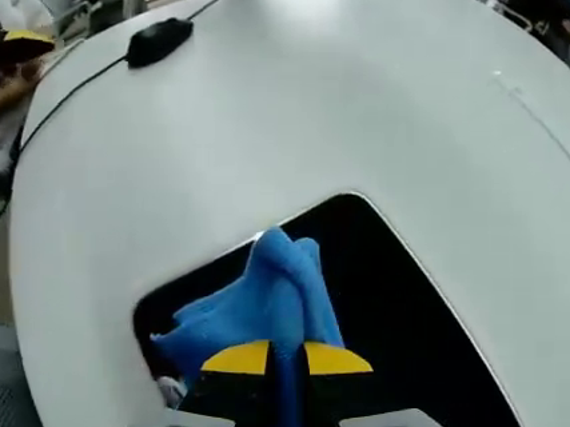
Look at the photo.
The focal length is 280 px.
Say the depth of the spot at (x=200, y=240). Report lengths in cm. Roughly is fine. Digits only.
16

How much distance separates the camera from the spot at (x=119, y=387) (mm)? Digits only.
116

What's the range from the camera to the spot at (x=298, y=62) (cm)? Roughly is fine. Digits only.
26

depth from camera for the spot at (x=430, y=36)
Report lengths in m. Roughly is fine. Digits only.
0.32

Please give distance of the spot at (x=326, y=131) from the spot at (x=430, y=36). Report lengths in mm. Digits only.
297

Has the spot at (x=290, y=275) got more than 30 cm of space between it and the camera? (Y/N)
N

